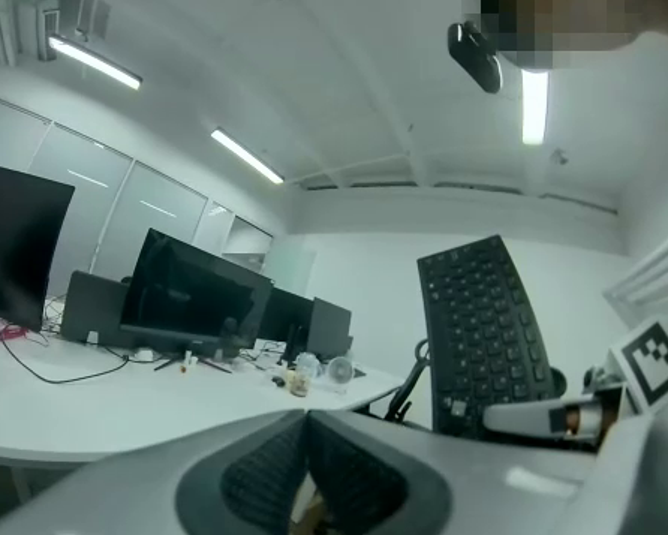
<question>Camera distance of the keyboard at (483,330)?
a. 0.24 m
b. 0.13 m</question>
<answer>a. 0.24 m</answer>
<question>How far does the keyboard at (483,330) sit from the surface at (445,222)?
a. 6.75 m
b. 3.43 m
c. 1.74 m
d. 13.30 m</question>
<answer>b. 3.43 m</answer>
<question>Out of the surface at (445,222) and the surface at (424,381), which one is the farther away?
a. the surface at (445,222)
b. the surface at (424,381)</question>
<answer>a. the surface at (445,222)</answer>
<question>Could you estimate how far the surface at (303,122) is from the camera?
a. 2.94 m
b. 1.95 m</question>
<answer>a. 2.94 m</answer>
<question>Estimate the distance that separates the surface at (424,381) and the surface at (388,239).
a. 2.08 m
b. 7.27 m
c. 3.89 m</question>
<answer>a. 2.08 m</answer>
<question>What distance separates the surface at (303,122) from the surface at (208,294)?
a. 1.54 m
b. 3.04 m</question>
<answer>b. 3.04 m</answer>
